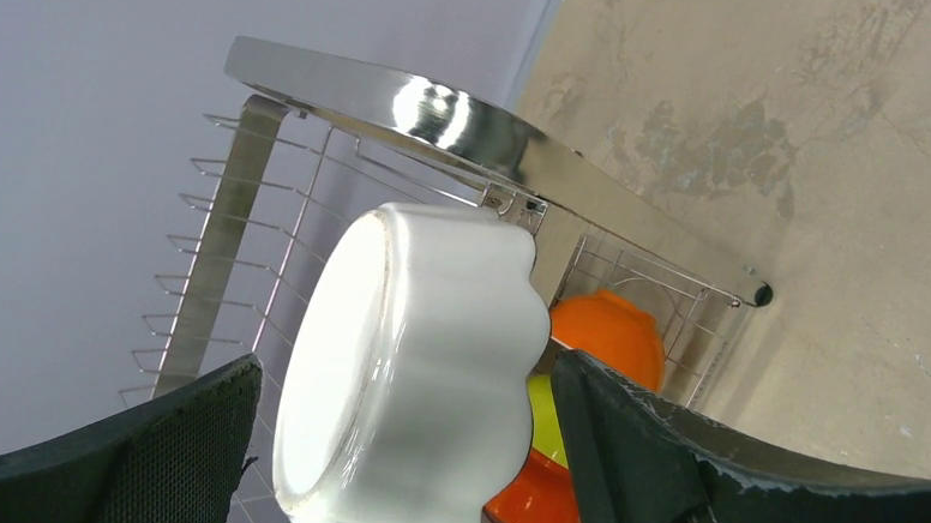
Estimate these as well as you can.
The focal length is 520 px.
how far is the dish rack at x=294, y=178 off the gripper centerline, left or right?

Left 14.9 centimetres.

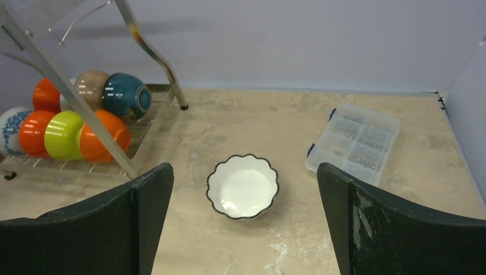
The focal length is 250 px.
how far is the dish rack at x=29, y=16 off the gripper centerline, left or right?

Left 25.1 centimetres.

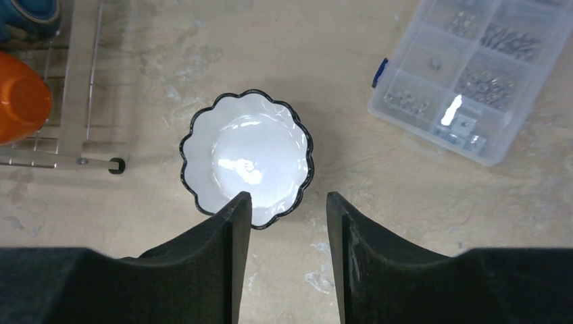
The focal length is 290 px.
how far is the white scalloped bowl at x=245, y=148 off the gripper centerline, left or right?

Left 5.4 centimetres.

